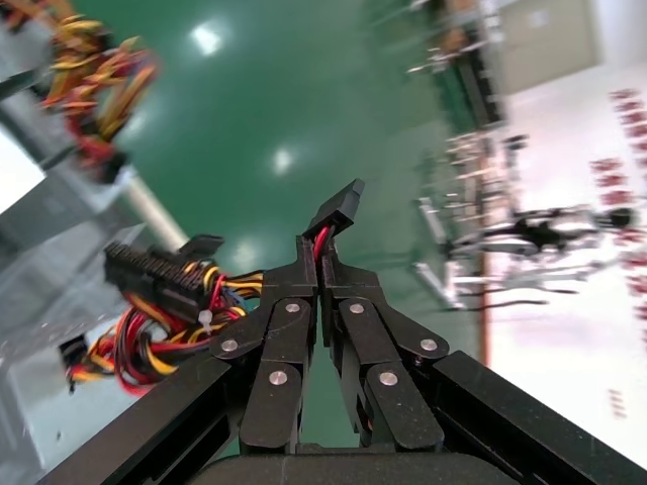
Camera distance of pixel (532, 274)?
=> about 15.5 ft
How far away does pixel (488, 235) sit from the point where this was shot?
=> about 14.9 ft
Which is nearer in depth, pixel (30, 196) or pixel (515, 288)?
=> pixel (30, 196)
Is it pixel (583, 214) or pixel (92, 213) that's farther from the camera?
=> pixel (583, 214)
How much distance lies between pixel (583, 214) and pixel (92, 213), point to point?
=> about 14.5 ft
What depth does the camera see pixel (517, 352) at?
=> about 15.3 ft
